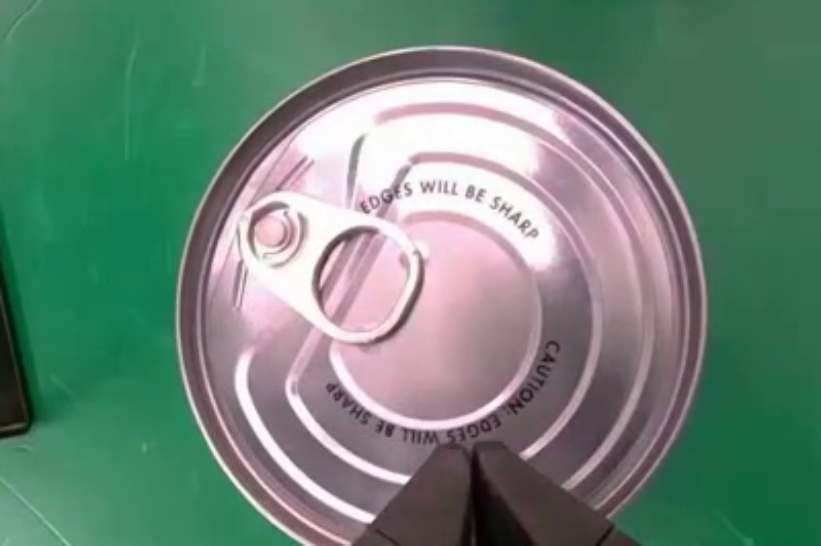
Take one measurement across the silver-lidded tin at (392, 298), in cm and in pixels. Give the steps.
Actual size ≈ 9.7 cm
Edge pixels: (178, 332), (695, 251)
Size in the image = sqrt((695 - 178)^2 + (332 - 251)^2) = 523 px
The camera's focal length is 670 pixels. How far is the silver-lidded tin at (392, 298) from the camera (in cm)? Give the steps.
Depth = focal length * actual size / size in the image = 670 * 9.7 / 523 = 12.4 cm
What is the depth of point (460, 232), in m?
0.122
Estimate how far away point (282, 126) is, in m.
0.122
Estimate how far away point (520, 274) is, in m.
0.120
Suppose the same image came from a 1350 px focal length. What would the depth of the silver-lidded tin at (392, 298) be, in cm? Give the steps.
Depth = focal length * actual size / size in the image = 1350 * 9.7 / 523 = 25.0 cm
